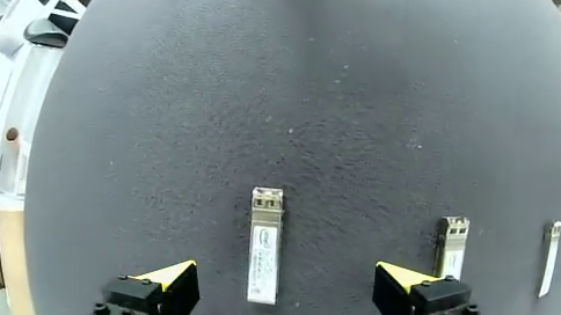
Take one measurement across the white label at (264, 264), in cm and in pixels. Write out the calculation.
True span ≈ 1.3 cm
Edges: (249, 264), (277, 265)
Span in pixels = √((277 − 249)² + (265 − 264)²) = 28 px
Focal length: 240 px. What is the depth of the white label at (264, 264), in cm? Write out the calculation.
Distance from the camera = focal length × true span ÷ span in pixels = 240 × 1.3 ÷ 28 = 11.1 cm
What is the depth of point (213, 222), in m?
0.12
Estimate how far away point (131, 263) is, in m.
0.12
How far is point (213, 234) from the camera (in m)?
0.12
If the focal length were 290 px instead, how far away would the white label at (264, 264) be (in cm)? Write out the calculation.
Distance from the camera = focal length × true span ÷ span in pixels = 290 × 1.3 ÷ 28 = 13.5 cm
